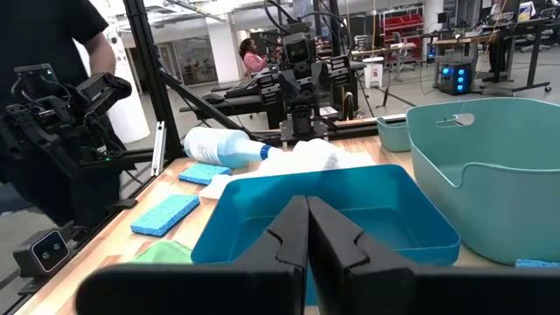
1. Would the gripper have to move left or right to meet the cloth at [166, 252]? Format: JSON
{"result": "left"}
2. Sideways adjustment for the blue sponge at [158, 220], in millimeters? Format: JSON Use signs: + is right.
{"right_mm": -205}
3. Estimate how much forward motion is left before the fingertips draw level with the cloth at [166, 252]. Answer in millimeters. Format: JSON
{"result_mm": 219}
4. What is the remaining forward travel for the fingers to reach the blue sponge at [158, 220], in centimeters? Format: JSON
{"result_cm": 29.4}
